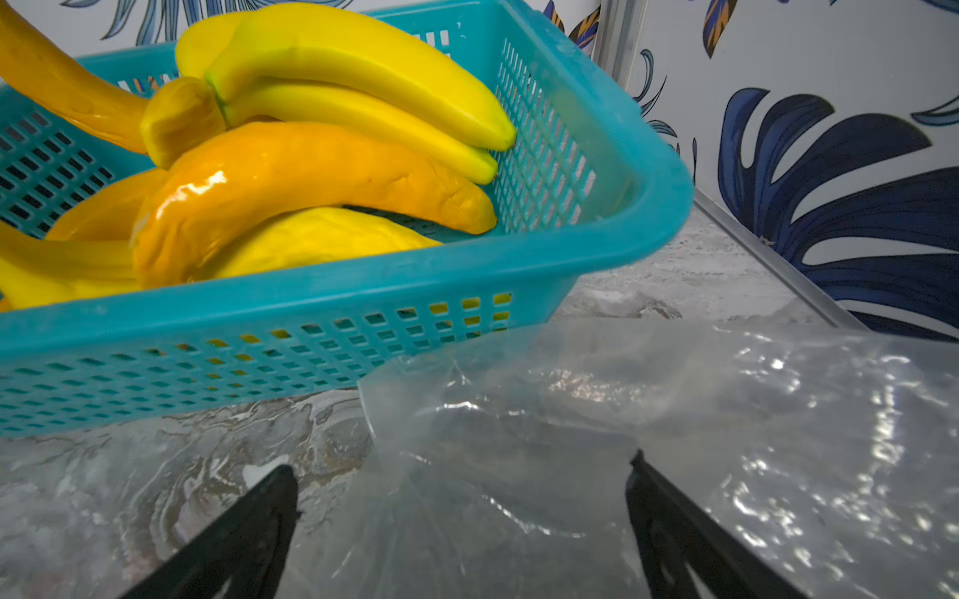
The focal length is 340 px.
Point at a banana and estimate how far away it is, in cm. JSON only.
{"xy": [297, 40], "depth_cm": 17.1}
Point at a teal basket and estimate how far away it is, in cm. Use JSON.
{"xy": [591, 190], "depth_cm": 13.6}
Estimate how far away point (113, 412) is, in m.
0.163
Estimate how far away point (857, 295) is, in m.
0.220
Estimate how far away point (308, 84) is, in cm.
18.9
